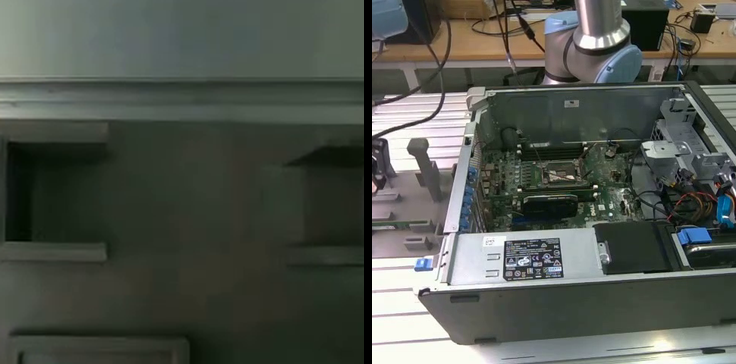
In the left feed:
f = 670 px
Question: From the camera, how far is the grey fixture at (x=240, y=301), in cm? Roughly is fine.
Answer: Approximately 22 cm

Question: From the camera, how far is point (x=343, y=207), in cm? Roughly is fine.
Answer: Approximately 23 cm

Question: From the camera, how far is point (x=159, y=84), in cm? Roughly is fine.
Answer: Approximately 24 cm

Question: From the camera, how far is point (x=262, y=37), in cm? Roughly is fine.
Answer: Approximately 24 cm

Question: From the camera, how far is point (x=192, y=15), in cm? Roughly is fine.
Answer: Approximately 24 cm

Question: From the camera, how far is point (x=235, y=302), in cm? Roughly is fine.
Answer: Approximately 22 cm

